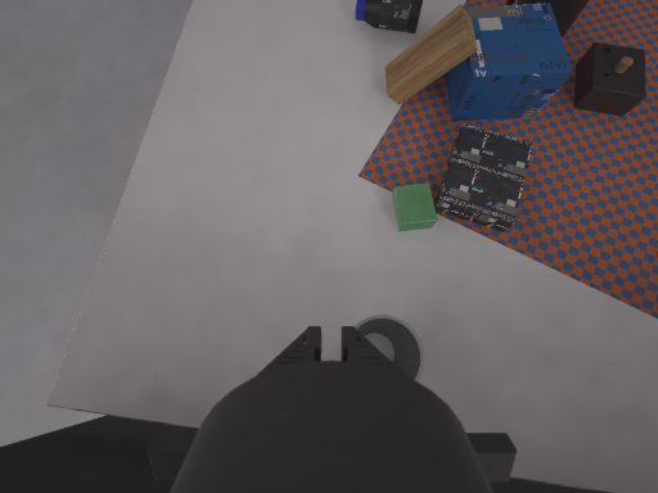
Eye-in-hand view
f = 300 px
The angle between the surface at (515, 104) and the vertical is 0°.
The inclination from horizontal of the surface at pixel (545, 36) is 0°.
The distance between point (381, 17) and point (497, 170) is 0.29 m.
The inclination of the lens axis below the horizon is 72°.
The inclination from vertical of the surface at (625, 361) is 90°.
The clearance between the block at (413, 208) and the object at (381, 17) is 0.26 m.
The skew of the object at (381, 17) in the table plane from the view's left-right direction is 15°.
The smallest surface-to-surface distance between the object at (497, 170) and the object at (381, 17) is 0.18 m.
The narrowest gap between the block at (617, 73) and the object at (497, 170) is 0.11 m.
